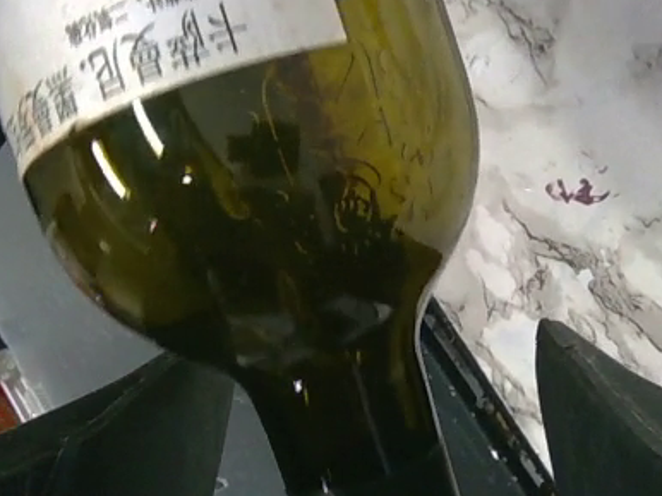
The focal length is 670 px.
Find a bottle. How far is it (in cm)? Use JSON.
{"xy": [204, 11], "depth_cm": 7.9}
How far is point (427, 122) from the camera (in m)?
0.096
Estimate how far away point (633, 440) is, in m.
0.080
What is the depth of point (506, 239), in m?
0.282
